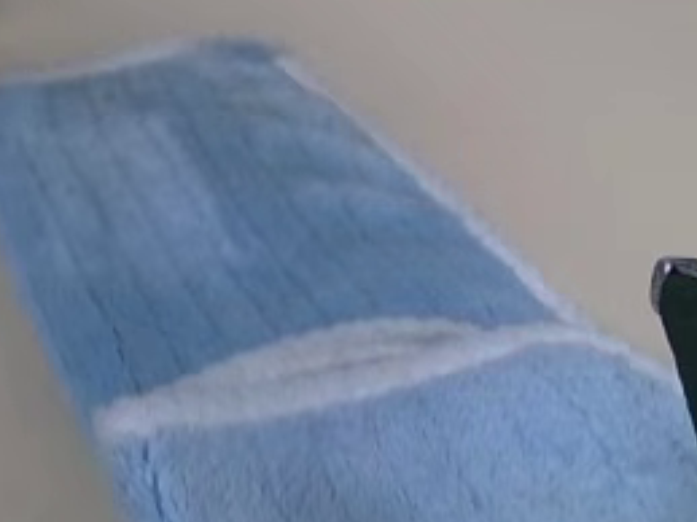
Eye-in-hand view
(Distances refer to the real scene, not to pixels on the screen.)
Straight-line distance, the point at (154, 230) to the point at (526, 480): 4.7 inches.
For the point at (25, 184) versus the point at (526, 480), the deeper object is the point at (25, 184).
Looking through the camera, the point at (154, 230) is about 11.1 inches away.
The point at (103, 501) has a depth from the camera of 8.9 inches.
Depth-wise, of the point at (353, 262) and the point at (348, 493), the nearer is the point at (348, 493).
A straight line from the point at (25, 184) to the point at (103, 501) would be 4.4 inches long.
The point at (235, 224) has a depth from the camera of 11.2 inches.
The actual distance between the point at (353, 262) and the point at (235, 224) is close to 1.4 inches.
